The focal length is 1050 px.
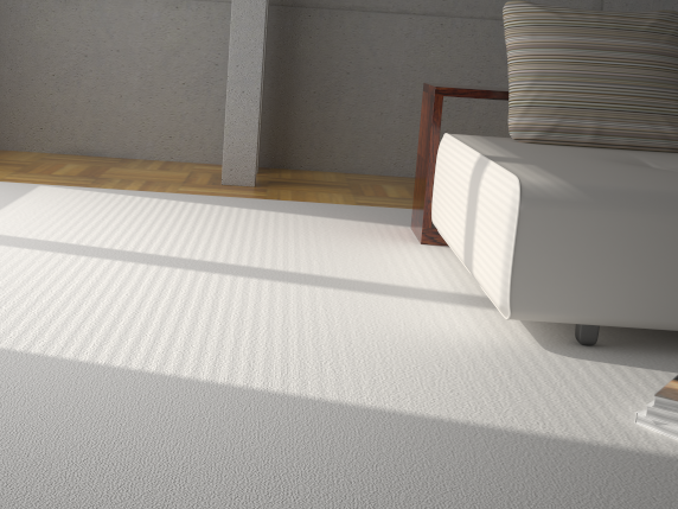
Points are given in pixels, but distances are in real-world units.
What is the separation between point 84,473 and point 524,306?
1.58 metres

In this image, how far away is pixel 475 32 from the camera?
7.00m

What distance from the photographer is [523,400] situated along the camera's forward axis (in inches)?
110

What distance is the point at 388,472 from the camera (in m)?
2.26

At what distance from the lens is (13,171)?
607cm

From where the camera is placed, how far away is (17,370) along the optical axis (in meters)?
2.68

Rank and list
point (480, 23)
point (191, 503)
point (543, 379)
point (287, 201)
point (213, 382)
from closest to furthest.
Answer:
point (191, 503), point (213, 382), point (543, 379), point (287, 201), point (480, 23)

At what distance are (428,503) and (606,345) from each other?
4.73 ft

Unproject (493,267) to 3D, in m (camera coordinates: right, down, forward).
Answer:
(0.49, 0.04, 3.35)

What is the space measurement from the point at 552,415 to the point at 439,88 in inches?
89.9

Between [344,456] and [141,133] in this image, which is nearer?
[344,456]

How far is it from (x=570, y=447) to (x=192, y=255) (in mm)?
2086

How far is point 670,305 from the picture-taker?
3257 millimetres

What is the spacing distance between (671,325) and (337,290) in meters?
1.16

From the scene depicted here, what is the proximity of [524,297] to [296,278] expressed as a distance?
102 centimetres

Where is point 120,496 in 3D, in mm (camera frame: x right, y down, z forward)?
(-424, 468, 2027)

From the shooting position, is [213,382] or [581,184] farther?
[581,184]

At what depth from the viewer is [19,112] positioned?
695cm

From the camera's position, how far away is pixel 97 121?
22.9 ft

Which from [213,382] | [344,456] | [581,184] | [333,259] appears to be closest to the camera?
[344,456]

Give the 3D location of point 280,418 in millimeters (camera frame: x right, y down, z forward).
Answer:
(-141, 390, 2515)

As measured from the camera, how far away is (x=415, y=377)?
2.91 metres

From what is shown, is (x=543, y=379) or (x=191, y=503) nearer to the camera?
(x=191, y=503)
